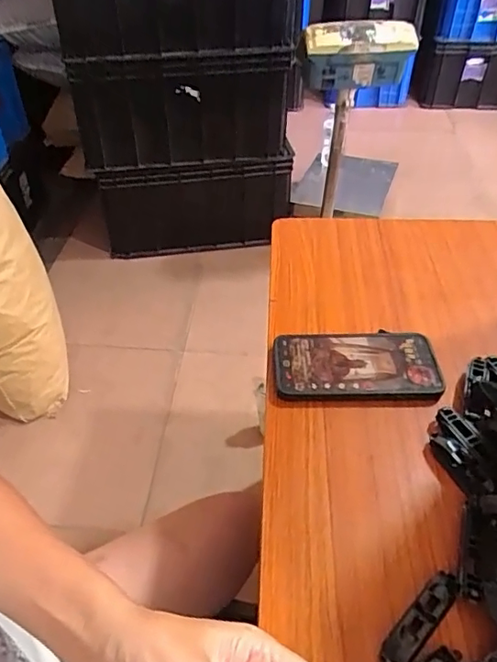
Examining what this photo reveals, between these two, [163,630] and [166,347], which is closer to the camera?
[163,630]

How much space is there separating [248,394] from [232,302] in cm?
32.7

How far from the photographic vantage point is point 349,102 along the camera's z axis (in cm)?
138.5

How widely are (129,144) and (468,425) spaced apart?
4.484ft

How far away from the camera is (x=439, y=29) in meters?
2.402

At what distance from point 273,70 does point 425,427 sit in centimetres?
128.9

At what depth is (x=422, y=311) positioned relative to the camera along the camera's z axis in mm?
643

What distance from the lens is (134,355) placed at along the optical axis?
1.474 meters

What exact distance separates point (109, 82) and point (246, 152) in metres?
0.447

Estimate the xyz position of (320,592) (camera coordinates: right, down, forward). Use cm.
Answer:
(5.1, 18.8, 38.8)

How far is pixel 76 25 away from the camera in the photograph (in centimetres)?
133.4

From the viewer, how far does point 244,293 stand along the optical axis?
5.117ft

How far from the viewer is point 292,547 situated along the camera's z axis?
0.416m

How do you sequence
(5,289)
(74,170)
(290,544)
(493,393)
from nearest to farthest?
(290,544) → (493,393) → (5,289) → (74,170)

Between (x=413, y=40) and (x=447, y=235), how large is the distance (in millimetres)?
873

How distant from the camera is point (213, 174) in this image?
160.8cm

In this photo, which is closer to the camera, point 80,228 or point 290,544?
point 290,544

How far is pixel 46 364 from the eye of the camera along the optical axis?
124.4 centimetres

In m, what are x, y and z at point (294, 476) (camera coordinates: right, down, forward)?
(0.040, 0.126, 0.465)

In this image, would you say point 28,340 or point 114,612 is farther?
point 28,340

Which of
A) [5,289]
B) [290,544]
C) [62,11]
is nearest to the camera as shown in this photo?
[290,544]

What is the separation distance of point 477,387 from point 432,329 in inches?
5.35

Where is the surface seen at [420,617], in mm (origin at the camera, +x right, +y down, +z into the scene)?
(114, 191, 364)
